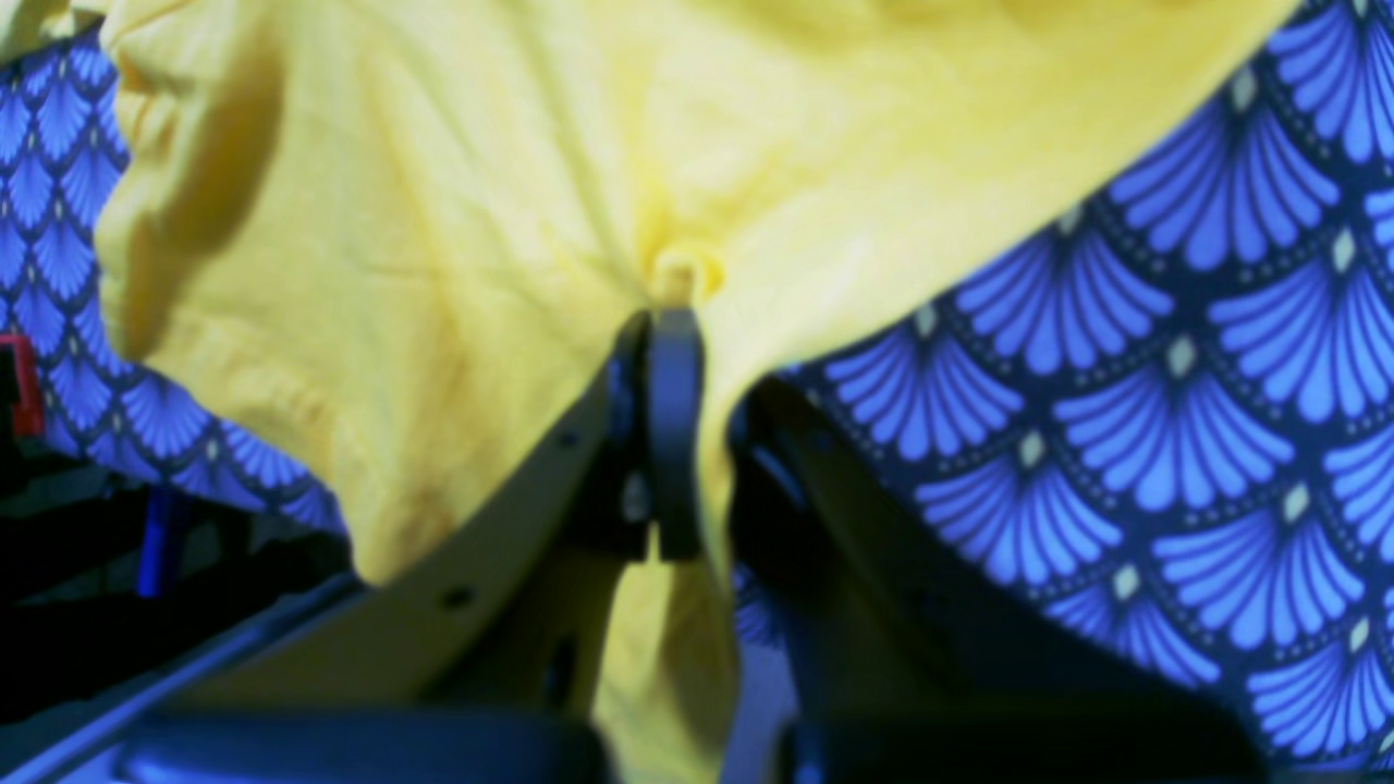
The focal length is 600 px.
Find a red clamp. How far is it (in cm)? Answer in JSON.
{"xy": [16, 350], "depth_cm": 18.1}
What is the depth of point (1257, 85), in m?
0.085
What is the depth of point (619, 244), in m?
0.111
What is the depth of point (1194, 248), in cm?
9.1
